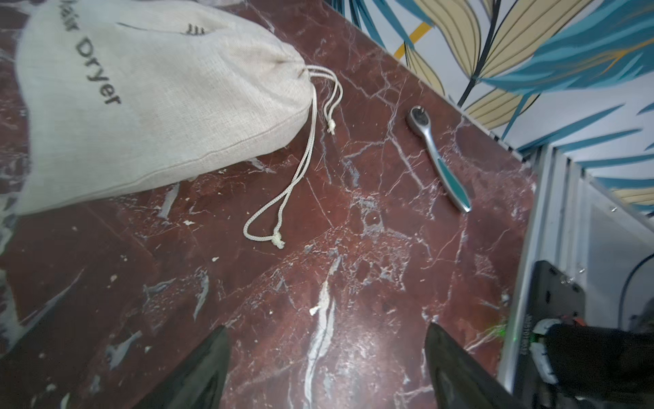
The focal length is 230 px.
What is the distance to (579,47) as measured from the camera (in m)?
0.298

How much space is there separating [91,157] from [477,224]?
38.5 centimetres

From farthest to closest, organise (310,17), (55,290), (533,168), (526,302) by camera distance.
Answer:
(533,168)
(310,17)
(526,302)
(55,290)

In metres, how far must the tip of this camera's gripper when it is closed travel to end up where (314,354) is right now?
0.134

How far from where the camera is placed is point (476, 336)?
250 mm

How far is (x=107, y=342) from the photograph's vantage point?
6.76 inches

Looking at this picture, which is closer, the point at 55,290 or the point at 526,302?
the point at 55,290

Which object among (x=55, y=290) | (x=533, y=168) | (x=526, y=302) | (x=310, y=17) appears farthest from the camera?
(x=533, y=168)

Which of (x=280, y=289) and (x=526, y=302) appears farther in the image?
(x=526, y=302)

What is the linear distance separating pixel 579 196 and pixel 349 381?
0.447m

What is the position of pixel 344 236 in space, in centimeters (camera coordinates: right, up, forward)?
(2.0, -3.3, 24.8)

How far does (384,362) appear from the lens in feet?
0.715

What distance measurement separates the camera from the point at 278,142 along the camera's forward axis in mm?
219

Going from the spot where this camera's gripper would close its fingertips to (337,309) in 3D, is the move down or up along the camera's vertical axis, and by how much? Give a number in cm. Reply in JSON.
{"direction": "down", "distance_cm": 4.6}

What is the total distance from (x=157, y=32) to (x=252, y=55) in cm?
6.5

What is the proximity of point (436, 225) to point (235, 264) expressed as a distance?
23.4cm

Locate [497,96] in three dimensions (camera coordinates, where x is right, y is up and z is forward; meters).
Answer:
(0.290, 0.170, 0.388)

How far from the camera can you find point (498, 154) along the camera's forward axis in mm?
356

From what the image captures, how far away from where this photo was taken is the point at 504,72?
359 millimetres

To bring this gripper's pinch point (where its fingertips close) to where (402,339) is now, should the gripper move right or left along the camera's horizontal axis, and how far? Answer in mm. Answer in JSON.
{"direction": "right", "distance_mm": 76}

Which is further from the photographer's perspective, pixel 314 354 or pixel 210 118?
pixel 314 354

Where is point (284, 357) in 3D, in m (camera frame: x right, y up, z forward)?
(-0.036, -0.125, 0.199)

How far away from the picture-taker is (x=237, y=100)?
0.183 meters

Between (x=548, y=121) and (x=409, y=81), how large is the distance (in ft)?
0.791

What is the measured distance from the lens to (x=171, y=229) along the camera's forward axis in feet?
0.679

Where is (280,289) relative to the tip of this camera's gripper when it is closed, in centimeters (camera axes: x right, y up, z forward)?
(-4.3, -2.5, 11.9)

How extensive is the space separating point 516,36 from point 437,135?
0.166 meters
